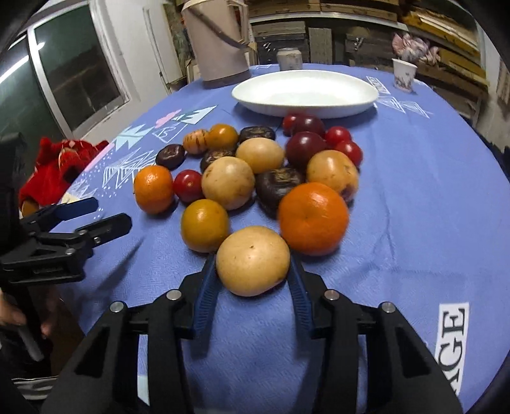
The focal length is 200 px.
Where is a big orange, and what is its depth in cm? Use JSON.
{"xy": [314, 218], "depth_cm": 10.5}
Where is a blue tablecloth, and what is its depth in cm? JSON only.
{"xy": [414, 178], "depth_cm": 14.9}
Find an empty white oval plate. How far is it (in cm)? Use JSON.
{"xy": [306, 92], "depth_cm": 32.5}
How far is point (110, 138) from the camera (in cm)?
103.8
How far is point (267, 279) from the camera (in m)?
0.101
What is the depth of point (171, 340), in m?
0.050
